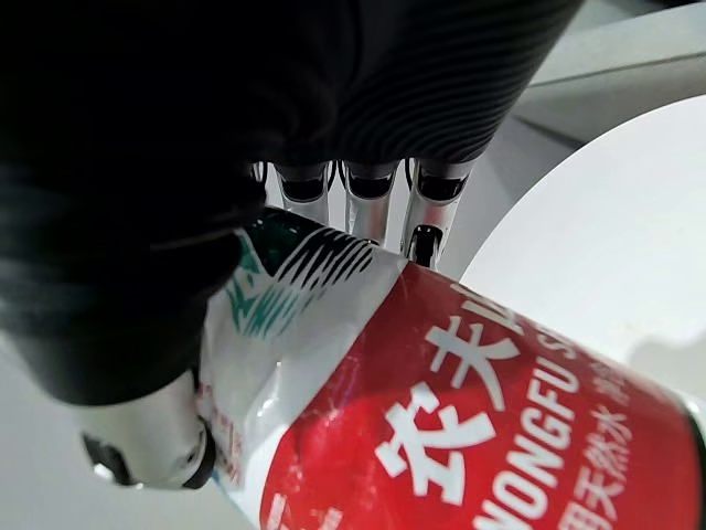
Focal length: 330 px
Estimate the camera's range to pixel <415, 505>. Give it in centimetres. Round it.
It's 6 centimeters away.
what depth is pixel <323, 394> at
Give it in centimetres. Round it.
Depth: 7 centimeters.
quick check: pixel <376, 336> or pixel <648, 136> closer to cam?
That would be pixel <376, 336>.
